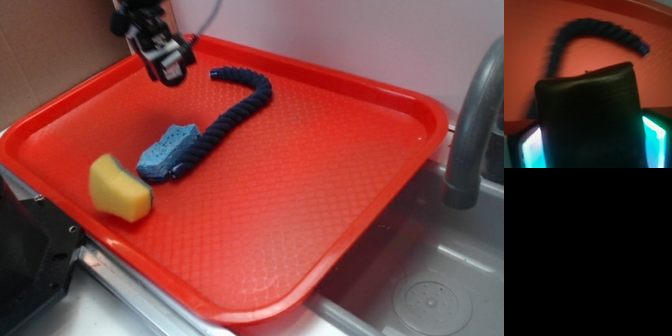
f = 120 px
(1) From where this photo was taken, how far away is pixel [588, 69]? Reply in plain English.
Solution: About 138 mm from the camera.
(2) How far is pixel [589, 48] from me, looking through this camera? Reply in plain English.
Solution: It's 141 mm away.
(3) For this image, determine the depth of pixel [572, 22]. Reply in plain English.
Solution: Its depth is about 141 mm.
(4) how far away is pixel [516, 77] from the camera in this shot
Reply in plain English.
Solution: That's 138 mm.
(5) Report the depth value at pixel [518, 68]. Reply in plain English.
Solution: Close to 138 mm.
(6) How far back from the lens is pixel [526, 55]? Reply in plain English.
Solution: Looks like 140 mm.
